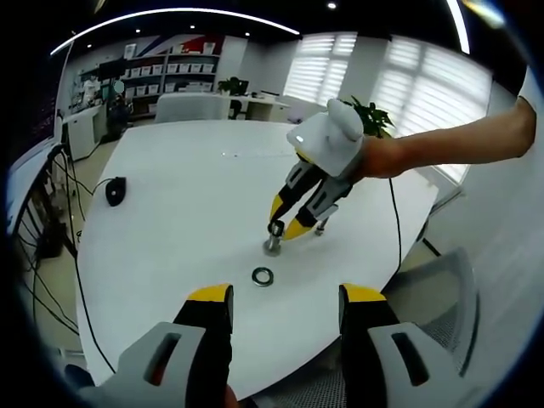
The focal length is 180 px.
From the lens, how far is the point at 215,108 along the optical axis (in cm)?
100.8

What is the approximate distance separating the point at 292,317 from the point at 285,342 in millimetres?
42

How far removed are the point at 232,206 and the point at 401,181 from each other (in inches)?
43.65

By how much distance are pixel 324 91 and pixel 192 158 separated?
10.179ft

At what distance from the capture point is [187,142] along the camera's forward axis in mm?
638

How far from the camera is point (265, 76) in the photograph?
3745 millimetres

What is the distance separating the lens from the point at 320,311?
248 millimetres

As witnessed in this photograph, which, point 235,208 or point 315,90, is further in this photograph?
point 315,90

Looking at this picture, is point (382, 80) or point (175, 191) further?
point (382, 80)

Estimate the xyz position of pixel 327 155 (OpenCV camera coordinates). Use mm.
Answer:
(48, -56, 178)

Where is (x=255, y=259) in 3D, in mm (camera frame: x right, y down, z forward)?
(-45, 89, 301)

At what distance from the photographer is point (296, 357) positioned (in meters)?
0.18

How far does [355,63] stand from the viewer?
2018 mm

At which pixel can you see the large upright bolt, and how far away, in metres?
(272, 245), 0.311 metres

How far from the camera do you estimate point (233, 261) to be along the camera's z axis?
0.941 feet

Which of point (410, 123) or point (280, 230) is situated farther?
point (410, 123)

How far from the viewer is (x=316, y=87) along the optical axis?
2.80 meters

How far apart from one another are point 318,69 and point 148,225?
3707mm
